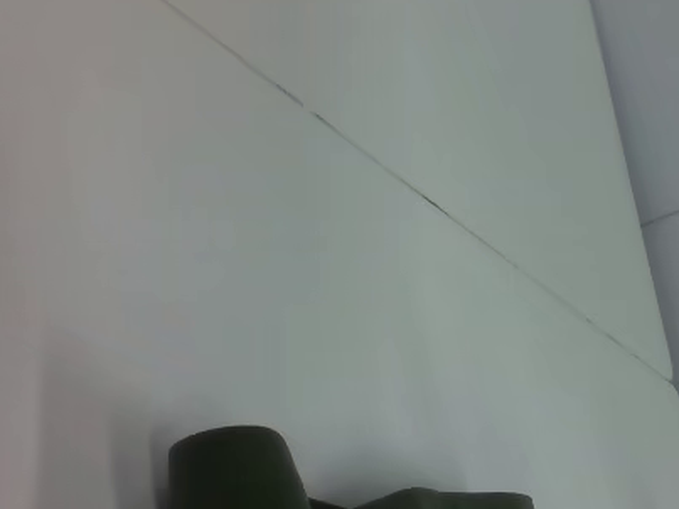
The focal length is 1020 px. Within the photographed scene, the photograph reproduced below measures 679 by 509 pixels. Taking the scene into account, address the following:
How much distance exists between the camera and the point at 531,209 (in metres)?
0.762

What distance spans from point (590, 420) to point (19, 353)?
1.627 feet

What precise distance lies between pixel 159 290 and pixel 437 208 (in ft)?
0.888

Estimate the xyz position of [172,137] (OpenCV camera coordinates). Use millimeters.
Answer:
(-65, -46, 412)

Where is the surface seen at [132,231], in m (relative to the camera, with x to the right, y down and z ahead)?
(-0.073, -0.008, 0.371)

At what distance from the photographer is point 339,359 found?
1.500 feet

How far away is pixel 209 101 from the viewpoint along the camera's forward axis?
44.3cm

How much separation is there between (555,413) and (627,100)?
55.4 cm

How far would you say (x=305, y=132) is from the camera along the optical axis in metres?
0.505

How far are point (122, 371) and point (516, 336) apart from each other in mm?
358

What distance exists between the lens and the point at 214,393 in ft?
1.236

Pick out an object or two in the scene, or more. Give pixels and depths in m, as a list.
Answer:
- pale counter (209,233): 0.408 m

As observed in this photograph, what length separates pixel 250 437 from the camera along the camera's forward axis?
331mm

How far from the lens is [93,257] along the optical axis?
34.9cm

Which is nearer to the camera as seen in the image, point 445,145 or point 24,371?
point 24,371

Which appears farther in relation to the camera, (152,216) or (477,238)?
(477,238)

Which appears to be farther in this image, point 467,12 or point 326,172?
point 467,12

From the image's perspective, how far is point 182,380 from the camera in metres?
0.365
